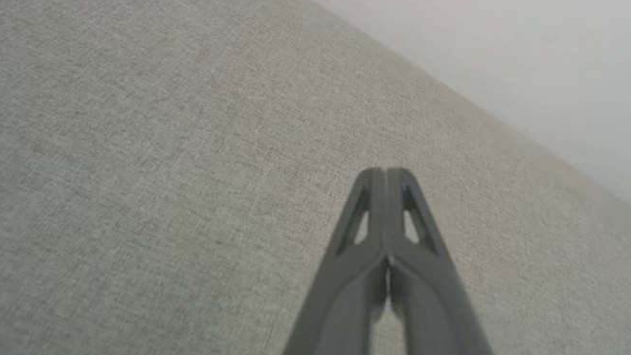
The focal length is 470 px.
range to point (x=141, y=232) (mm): 204
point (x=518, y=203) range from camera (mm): 336
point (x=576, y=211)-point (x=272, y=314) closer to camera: point (x=272, y=314)
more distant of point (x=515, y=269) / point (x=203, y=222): point (x=515, y=269)
